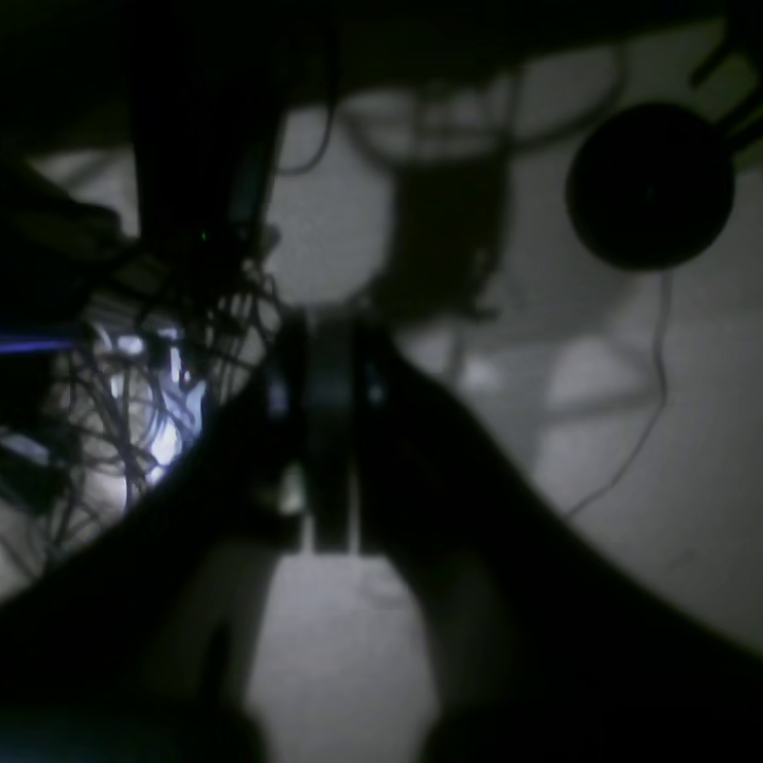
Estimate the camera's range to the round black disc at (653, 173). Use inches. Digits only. 24.0
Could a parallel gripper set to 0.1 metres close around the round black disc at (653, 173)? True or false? False
